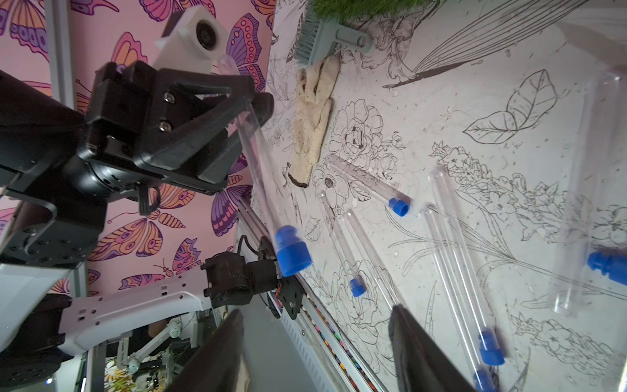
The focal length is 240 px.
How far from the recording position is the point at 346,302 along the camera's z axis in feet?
1.19

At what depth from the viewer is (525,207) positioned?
7.30 inches

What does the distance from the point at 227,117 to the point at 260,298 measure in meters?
0.57

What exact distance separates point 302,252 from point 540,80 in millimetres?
216

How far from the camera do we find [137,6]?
0.50m

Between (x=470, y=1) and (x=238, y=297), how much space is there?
0.51m

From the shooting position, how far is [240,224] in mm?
757

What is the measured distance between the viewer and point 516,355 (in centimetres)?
19.3

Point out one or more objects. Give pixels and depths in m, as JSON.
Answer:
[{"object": "cream glove", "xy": [316, 123], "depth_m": 0.395}, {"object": "small grey brush", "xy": [325, 40], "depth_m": 0.380}]

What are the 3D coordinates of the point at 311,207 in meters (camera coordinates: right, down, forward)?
(-0.003, 0.018, 0.434)

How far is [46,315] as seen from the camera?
0.34 meters

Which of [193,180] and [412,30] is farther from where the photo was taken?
[412,30]

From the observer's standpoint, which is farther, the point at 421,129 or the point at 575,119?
the point at 421,129

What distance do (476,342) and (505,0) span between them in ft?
0.91

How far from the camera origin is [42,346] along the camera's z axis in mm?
322

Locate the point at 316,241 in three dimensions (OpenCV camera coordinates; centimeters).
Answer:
(0.5, 7.5, 42.2)

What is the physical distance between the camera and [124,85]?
0.15 m

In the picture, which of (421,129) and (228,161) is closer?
(228,161)
